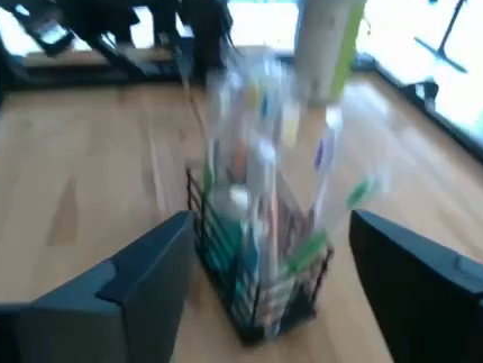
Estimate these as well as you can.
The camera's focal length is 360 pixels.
[INFO] distance from camera to the station located at (x=258, y=252): 272mm.
[INFO] vertical end effector jog to the station located at (x=258, y=252) in wrist frame: 104mm down.
